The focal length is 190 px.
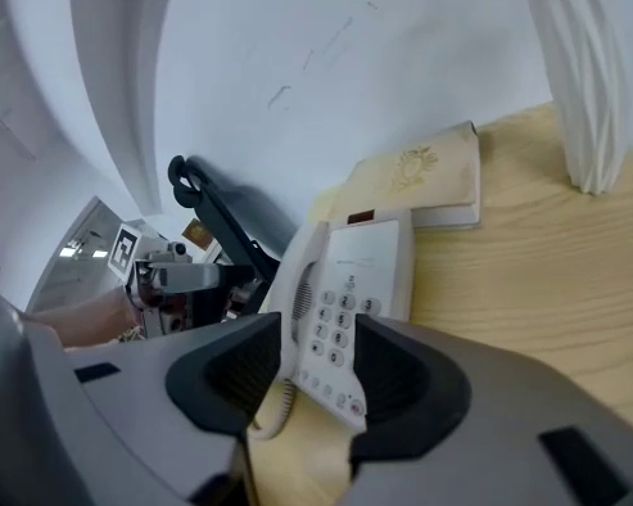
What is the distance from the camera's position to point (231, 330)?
0.075 metres

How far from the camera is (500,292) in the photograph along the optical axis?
13.8 cm

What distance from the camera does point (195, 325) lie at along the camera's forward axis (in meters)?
0.246

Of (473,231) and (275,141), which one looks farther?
(275,141)

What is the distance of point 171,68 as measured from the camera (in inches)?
11.86

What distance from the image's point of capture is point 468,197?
0.506 feet

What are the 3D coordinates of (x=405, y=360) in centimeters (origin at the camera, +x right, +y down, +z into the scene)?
(3.3, 4.2, 6.7)

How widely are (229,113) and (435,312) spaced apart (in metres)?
0.579

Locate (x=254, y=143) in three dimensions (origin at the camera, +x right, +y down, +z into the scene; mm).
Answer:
(-170, -290, 458)

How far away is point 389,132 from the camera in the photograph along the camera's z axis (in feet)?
0.972

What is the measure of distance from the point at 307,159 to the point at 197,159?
51.0 centimetres

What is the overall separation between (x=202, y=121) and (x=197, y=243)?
1.150m

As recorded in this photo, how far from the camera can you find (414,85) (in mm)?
208

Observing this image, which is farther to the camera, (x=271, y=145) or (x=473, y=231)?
(x=271, y=145)

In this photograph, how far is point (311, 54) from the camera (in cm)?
22.0

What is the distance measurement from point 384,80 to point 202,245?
156.1cm

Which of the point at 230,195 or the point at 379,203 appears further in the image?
the point at 230,195
